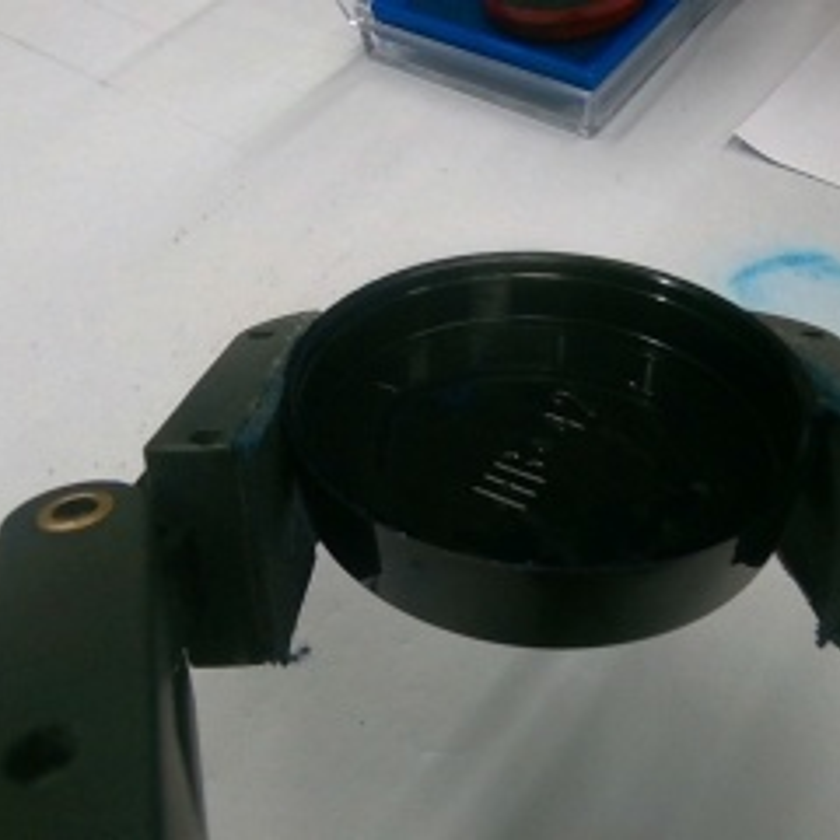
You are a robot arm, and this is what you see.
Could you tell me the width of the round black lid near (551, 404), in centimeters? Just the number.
5.8
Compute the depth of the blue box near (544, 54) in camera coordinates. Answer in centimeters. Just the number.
20.9
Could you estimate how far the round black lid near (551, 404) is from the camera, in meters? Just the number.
0.107
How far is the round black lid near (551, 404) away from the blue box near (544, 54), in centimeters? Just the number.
14.2
